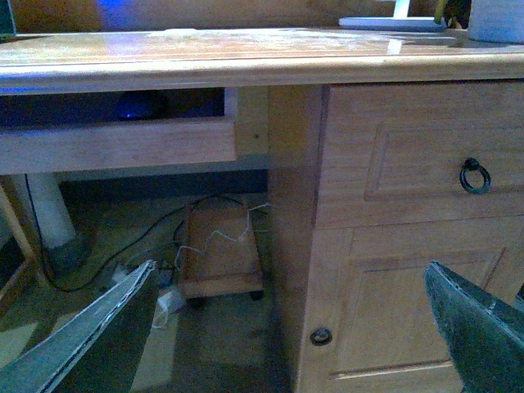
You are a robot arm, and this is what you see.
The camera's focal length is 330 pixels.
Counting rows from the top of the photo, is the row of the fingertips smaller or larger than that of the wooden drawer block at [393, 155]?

Larger.

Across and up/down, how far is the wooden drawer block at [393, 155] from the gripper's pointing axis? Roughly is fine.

Right 16 centimetres and down 9 centimetres.

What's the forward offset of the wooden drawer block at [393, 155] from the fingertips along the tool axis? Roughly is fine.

31 centimetres.

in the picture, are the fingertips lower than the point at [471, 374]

No.

